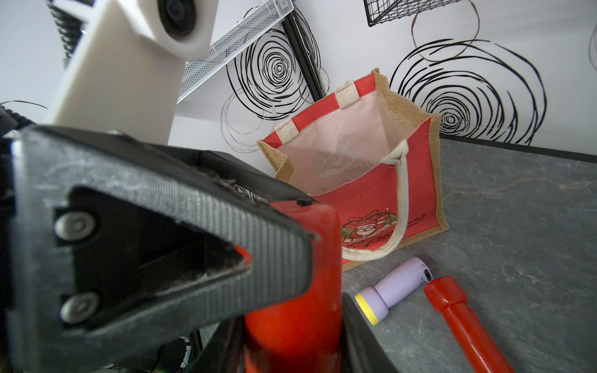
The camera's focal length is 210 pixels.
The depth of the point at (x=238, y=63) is 63 centimeters.
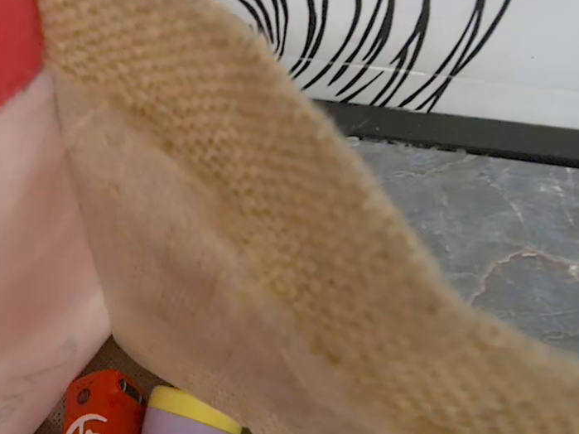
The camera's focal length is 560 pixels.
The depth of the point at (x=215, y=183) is 9 centimeters.
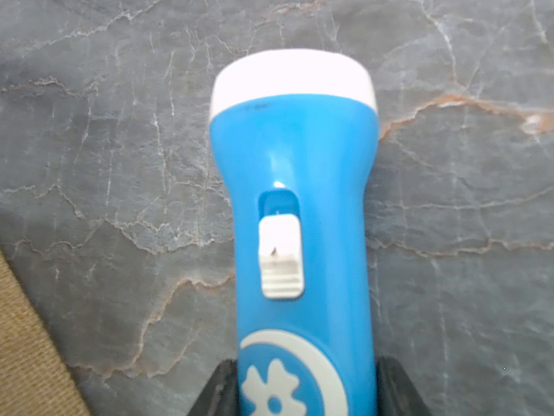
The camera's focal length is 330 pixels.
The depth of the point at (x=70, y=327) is 15 centimeters.
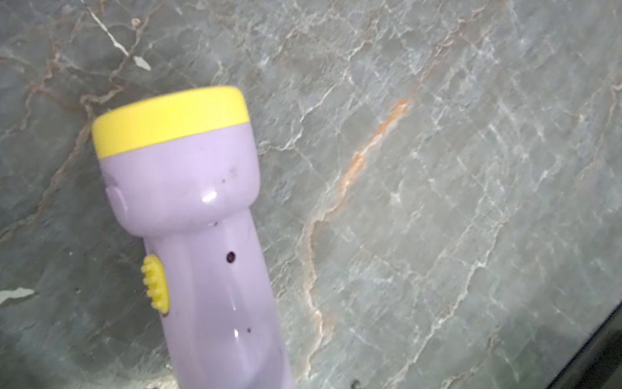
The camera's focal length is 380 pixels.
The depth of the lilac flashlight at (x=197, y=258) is 10 centimeters.
